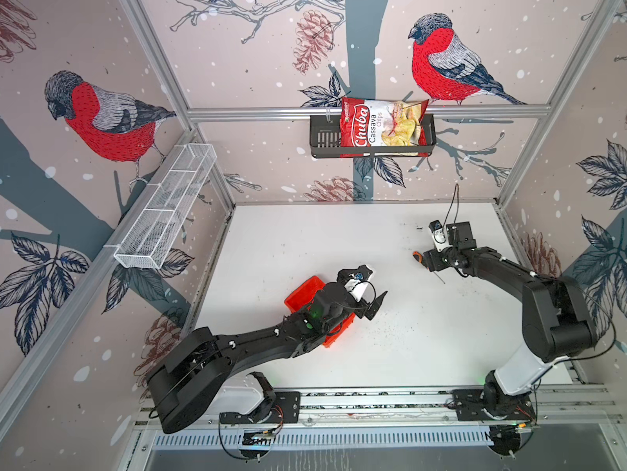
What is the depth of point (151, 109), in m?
0.811
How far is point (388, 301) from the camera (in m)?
0.957
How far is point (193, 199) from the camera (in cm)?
81.7
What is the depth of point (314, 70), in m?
0.878
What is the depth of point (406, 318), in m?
0.906
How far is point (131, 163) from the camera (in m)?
0.744
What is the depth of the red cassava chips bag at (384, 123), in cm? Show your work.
Edges: (384, 146), (385, 100)
Physical span ~ 13.5 cm
Span in the image = sqrt((385 - 384)**2 + (146 - 100)**2) = 46 px
Focal length ~ 280 px
Depth = focal length * physical span / span in the image = 280 * 13.5 / 46 = 82.2 cm
